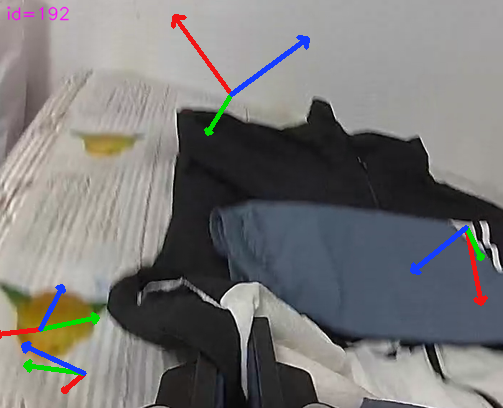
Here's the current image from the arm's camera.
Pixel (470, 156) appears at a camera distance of 31.9 inches.
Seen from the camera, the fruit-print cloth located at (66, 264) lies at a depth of 12.4 inches.
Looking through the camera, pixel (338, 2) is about 24.6 inches away.
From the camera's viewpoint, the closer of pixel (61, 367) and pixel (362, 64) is pixel (61, 367).
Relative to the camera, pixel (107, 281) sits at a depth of 12.3 inches.
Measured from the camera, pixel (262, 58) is 26.2 inches away.
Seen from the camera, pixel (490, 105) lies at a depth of 29.6 inches.
